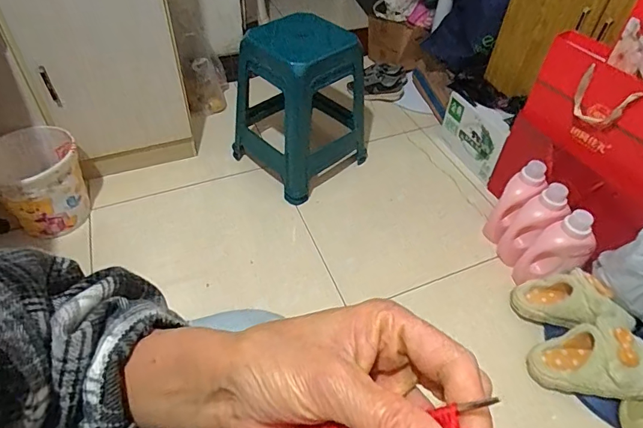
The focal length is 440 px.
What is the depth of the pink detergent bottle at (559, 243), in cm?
109.6
